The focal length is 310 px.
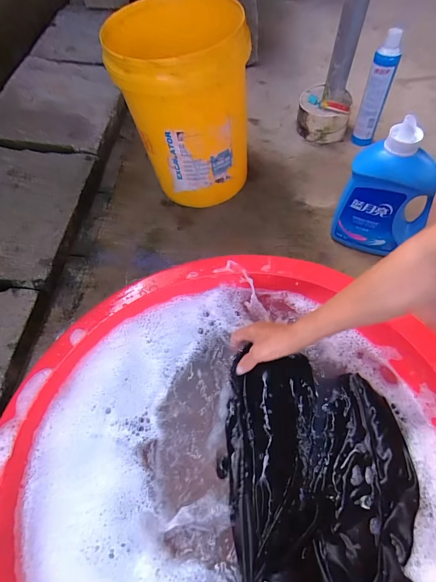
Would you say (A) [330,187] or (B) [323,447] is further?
(A) [330,187]

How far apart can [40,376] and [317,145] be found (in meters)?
1.010

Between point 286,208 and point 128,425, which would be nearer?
point 128,425

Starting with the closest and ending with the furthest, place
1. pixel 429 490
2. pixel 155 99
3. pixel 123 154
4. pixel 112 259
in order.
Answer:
pixel 429 490 < pixel 155 99 < pixel 112 259 < pixel 123 154

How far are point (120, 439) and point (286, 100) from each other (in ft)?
4.158

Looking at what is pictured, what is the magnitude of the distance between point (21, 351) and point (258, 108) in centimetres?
108.0

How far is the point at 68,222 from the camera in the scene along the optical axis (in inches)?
36.23

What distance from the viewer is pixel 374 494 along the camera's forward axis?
406 mm

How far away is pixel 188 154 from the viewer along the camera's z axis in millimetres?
811

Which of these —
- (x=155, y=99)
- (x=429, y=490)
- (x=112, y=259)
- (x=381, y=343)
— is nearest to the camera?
(x=429, y=490)

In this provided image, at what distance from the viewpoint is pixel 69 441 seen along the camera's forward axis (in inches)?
19.00

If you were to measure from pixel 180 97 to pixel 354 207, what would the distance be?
435 millimetres

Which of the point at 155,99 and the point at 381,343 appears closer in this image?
the point at 381,343

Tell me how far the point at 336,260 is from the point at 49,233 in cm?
76.2

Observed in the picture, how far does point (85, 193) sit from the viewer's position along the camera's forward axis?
100.7 cm

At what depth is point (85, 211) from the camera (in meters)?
0.980

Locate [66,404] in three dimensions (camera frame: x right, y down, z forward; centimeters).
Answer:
(-24.8, 19.2, 51.7)

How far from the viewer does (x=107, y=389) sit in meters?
0.533

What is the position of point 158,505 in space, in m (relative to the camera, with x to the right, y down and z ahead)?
(-0.085, 0.314, 0.433)

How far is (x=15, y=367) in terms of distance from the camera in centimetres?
71.1

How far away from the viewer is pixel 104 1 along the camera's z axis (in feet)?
5.777

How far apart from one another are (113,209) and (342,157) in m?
0.738

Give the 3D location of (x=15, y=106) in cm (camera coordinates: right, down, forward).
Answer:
(-70.0, -63.0, 121.7)
